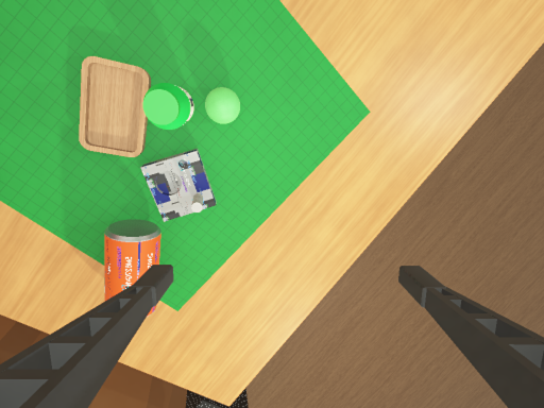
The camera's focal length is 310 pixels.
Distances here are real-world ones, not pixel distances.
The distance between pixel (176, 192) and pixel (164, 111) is 148 mm.
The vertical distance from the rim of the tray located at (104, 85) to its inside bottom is 9 mm.
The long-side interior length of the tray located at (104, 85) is 94 mm.
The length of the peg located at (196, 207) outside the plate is 39 mm.
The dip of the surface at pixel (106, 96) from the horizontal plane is 0°.
